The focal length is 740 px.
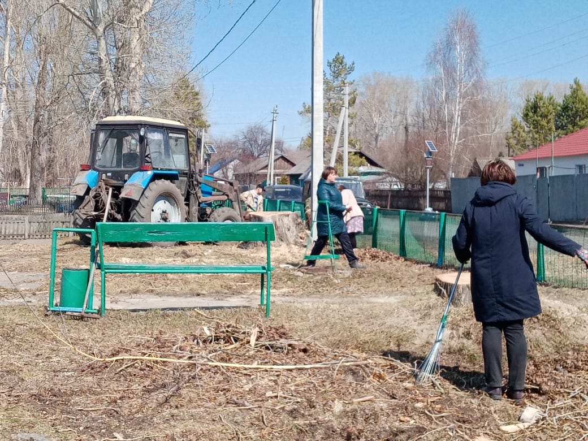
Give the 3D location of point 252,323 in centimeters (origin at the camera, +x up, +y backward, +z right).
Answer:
(-104, -748, -42)

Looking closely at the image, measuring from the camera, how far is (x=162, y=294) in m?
9.67

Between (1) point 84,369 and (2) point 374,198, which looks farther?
(2) point 374,198

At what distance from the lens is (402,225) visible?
14.4 m

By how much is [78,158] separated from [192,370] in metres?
38.8

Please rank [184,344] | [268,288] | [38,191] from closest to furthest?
[184,344], [268,288], [38,191]

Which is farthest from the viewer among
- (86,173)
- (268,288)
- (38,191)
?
(38,191)

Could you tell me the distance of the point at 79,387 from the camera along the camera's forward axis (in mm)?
5363

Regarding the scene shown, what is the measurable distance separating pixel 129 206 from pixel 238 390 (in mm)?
11061

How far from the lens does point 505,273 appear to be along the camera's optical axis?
16.7 feet

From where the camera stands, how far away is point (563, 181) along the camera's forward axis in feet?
95.5

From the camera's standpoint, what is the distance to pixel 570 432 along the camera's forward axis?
176 inches

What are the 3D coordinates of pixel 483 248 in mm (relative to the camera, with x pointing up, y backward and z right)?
(-197, -5203, 1328)

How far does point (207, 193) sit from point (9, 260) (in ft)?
18.6

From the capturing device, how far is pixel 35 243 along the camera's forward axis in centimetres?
1733

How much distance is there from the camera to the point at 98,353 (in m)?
6.31

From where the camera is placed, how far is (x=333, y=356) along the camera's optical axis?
6082 millimetres

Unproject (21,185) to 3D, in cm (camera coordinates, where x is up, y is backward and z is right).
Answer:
(261, -5566, -2049)

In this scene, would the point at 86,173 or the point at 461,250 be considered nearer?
the point at 461,250

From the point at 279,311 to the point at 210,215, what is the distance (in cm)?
903

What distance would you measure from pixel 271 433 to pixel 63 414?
137 centimetres

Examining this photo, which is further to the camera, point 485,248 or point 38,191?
point 38,191

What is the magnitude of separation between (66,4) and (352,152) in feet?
157
